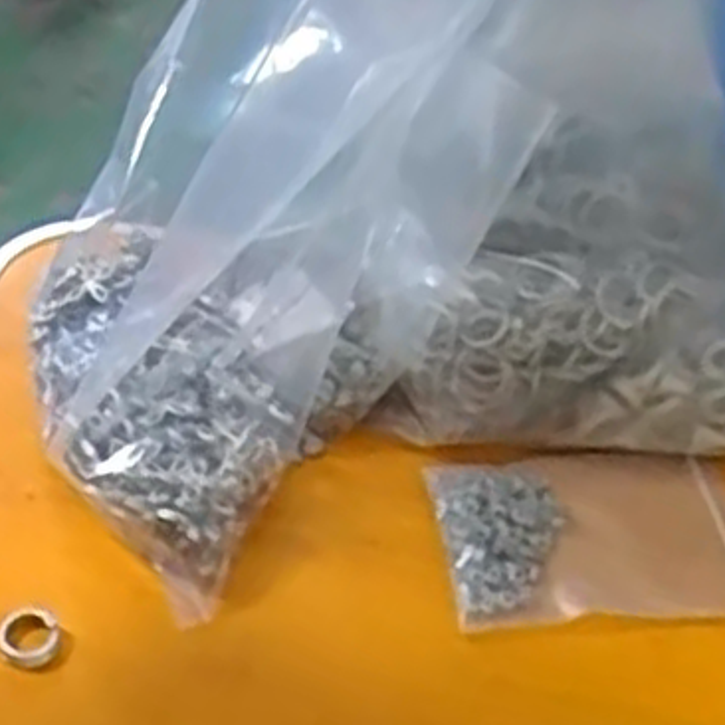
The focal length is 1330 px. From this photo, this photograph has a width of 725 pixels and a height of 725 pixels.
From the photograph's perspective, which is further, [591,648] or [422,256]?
[422,256]

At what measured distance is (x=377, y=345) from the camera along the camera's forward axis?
1.857 feet

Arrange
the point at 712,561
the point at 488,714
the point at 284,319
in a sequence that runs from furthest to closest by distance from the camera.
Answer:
the point at 284,319
the point at 712,561
the point at 488,714

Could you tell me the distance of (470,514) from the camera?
0.522 meters

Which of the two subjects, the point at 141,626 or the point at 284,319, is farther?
the point at 284,319

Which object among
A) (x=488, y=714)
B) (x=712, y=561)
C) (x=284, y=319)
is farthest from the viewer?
(x=284, y=319)

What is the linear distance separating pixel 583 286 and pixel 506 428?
6.9 cm

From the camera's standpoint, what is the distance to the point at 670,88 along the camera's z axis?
56.8 cm

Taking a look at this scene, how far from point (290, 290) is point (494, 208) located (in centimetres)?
10.6

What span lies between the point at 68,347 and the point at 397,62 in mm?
185

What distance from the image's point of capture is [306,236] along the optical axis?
0.573 meters

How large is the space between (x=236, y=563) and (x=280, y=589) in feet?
0.068

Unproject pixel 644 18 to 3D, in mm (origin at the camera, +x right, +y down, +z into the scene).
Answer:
(120, -147, 575)

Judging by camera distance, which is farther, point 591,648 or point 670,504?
point 670,504

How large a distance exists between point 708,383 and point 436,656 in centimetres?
15.8

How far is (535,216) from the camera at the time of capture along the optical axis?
21.19 inches

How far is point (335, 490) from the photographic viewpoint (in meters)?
0.536

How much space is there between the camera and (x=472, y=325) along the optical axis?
20.84 inches

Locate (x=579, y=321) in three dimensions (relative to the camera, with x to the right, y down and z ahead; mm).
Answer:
(83, -16, 518)

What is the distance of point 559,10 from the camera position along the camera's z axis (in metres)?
0.557

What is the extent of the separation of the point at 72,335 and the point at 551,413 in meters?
0.200

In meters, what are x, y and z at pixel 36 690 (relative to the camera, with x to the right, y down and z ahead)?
(-0.113, 0.114, 0.457)

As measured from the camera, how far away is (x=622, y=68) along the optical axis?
1.879 ft
